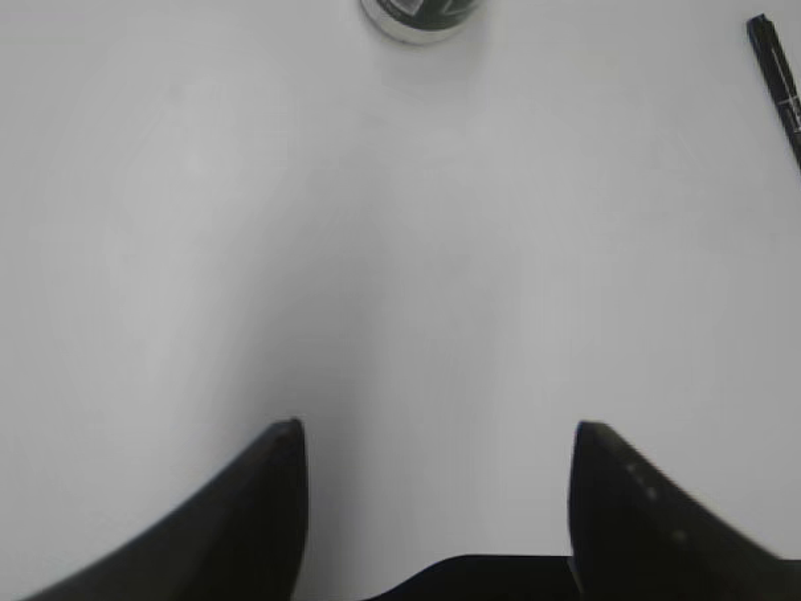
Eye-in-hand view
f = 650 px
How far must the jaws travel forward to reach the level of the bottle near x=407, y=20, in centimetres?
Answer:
20.9
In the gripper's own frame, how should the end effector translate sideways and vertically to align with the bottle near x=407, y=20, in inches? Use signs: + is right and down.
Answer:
[-0.5, -3.3]
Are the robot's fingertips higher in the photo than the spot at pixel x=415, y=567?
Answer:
yes
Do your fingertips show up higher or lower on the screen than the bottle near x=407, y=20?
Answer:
lower
